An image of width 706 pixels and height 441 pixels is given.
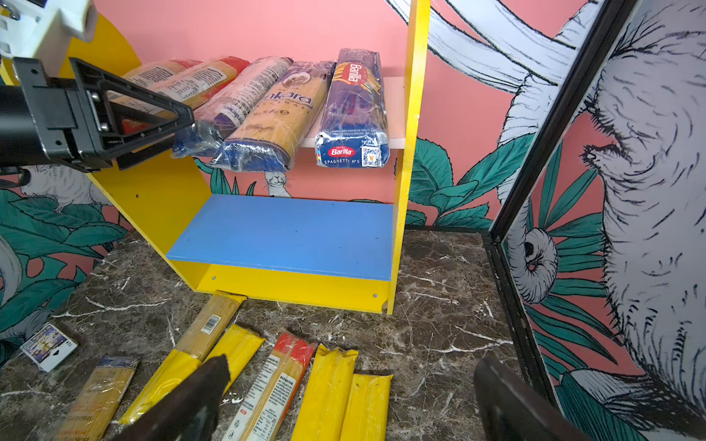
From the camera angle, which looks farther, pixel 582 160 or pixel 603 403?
pixel 582 160

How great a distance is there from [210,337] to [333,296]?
278 mm

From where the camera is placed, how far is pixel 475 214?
73.2 cm

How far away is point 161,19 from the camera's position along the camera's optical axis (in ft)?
1.655

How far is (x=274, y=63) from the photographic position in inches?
15.24

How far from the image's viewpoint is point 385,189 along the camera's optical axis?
0.725 metres

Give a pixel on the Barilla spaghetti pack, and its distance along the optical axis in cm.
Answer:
[353, 103], 25.6 cm

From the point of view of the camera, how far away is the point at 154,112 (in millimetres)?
271

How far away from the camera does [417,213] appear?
29.92 inches

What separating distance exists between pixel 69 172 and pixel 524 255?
125.2 cm

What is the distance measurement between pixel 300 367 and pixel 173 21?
0.701m

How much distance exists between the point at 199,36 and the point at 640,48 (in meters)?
0.772

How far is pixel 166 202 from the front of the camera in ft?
1.739

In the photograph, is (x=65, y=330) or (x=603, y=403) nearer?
(x=603, y=403)

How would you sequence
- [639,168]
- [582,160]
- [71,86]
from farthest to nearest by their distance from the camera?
[582,160]
[639,168]
[71,86]

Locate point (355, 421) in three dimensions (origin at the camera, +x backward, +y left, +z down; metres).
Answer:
(-0.425, -0.010, 0.313)

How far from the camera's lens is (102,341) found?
22.23 inches

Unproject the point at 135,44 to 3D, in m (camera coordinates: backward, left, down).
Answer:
(-0.540, 0.468, -0.373)
